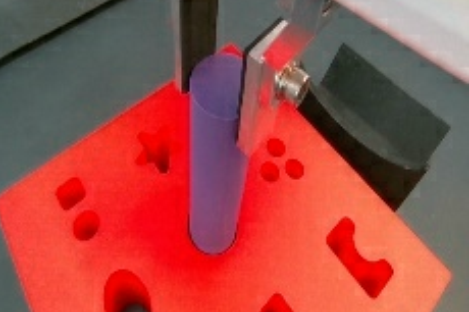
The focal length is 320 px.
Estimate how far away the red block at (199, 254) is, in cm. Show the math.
Physical size ≈ 28.5 cm
Opposite edges: (13, 254), (433, 254)
Size in pixels = 433 − 13 = 420 px
Depth = focal length × physical size ÷ size in pixels = 320 × 28.5 ÷ 420 = 21.7 cm
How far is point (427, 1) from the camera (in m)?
0.059
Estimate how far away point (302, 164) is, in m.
0.251
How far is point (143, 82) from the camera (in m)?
0.344
